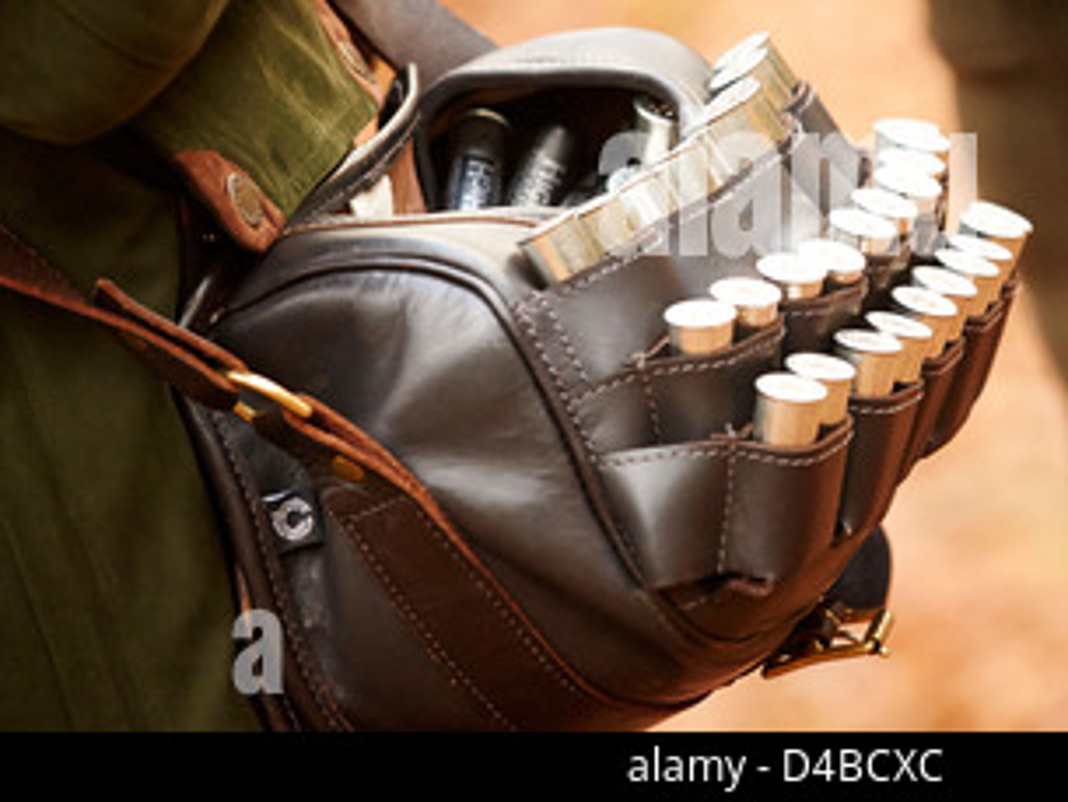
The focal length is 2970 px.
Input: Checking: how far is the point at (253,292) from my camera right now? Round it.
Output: The depth is 81 cm.
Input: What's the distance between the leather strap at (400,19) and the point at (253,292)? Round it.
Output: About 15 cm.
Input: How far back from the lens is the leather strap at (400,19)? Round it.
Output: Approximately 93 cm.
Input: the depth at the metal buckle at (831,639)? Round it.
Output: Maybe 90 cm.
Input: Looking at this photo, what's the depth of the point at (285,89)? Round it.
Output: Somewhere near 83 cm.
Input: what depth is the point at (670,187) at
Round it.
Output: About 82 cm from the camera.
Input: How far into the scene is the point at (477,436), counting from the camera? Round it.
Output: That's 79 cm.
